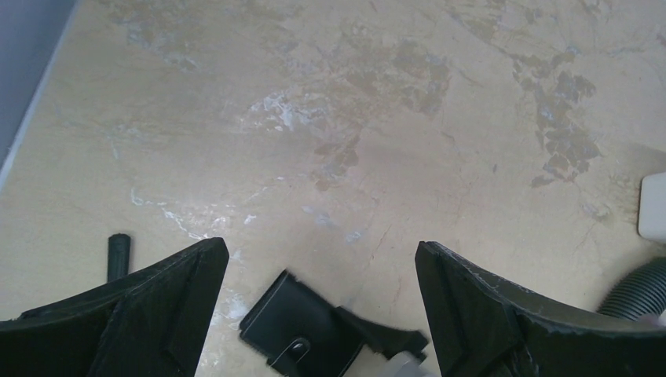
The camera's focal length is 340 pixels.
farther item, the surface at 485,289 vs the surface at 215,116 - The surface at 215,116
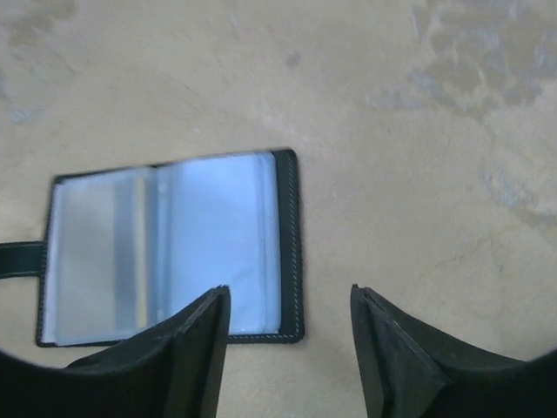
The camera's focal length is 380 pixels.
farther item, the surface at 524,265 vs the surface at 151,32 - The surface at 151,32
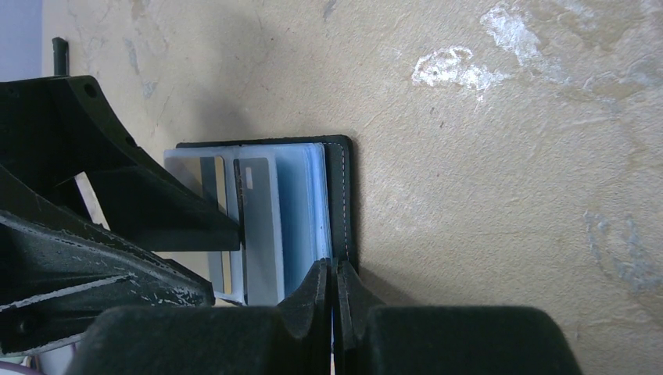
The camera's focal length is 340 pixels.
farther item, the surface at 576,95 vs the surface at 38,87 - The surface at 38,87
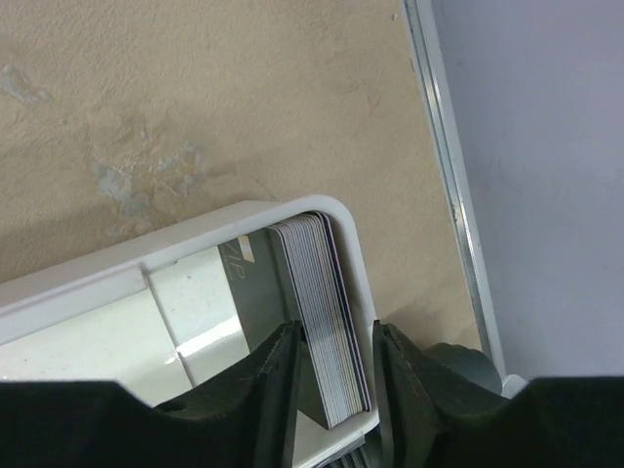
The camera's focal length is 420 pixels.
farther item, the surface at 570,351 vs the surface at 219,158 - The surface at 570,351
